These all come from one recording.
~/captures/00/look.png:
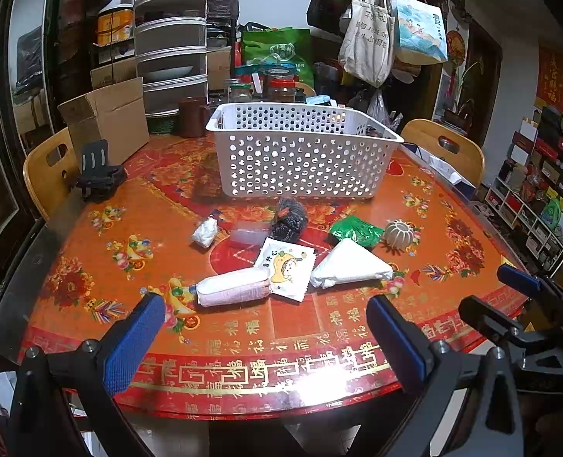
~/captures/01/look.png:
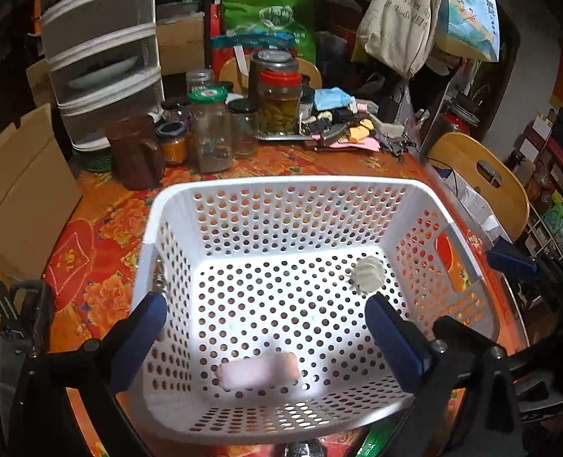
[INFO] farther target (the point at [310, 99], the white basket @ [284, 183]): point at [310, 99]
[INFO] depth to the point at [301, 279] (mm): 288
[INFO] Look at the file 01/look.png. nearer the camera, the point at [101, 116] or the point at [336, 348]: point at [336, 348]
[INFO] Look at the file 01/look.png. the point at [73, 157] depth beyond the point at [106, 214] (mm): 92
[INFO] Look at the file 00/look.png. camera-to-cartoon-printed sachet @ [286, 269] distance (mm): 261
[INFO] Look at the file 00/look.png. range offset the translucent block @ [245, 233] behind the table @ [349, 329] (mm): 70
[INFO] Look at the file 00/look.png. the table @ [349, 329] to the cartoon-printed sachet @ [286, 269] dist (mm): 96
